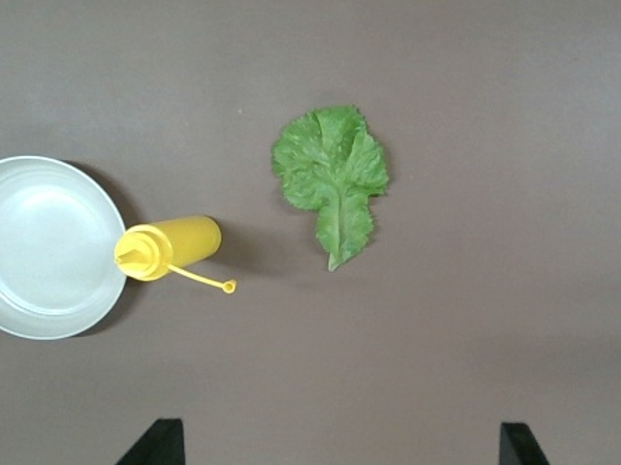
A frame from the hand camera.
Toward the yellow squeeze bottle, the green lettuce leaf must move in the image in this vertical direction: down.
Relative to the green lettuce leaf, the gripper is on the right.
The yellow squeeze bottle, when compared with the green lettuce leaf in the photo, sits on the left.
